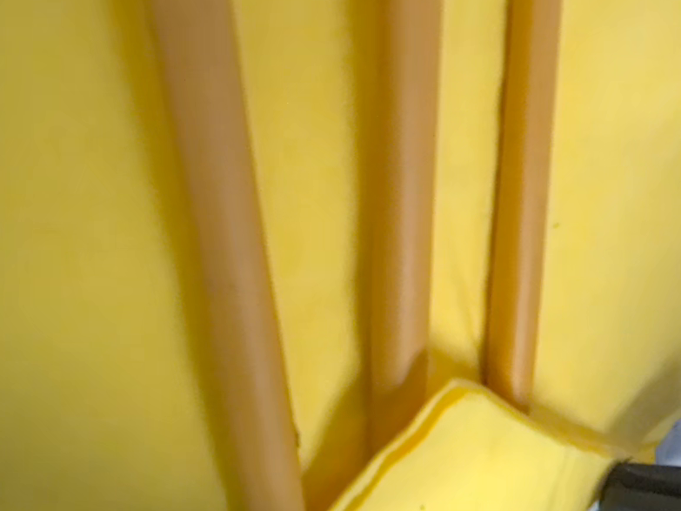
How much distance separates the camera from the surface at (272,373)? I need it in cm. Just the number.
6.8
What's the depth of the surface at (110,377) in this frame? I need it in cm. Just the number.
6.2
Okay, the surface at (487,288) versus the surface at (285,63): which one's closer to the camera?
surface at (285,63)
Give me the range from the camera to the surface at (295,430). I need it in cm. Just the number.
7.6
